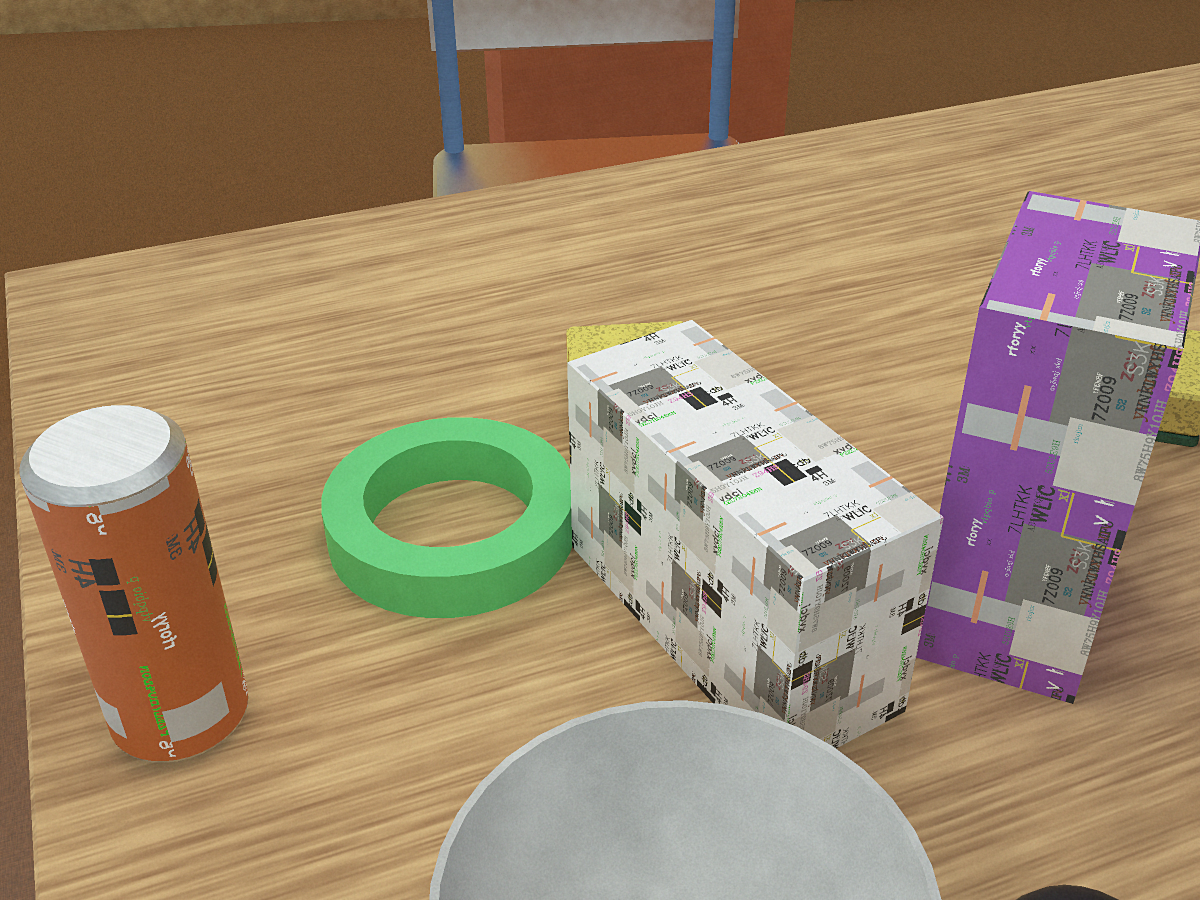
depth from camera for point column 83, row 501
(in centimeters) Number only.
41.8
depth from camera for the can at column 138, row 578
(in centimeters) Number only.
44.0
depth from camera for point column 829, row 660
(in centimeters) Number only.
46.4
